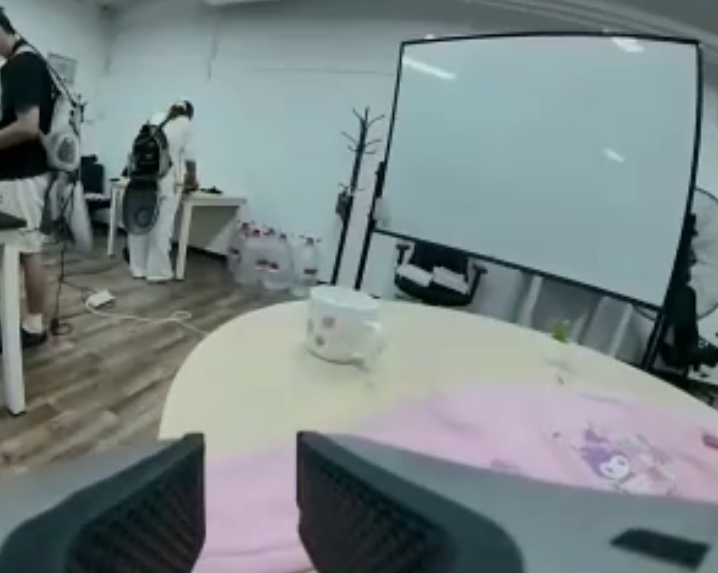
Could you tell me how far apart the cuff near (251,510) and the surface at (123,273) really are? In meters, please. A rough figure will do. Roughly 3.07 m.
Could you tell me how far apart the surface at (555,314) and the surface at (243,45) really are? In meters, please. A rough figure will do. Roughly 3.98 m.
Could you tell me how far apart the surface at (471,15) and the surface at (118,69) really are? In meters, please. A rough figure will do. Roughly 4.16 m.
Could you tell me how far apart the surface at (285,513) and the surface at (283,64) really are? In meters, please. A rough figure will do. Roughly 3.89 m.
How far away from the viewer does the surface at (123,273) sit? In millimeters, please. Depth: 2666 mm.
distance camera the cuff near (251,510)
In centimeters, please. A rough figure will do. About 24 cm.
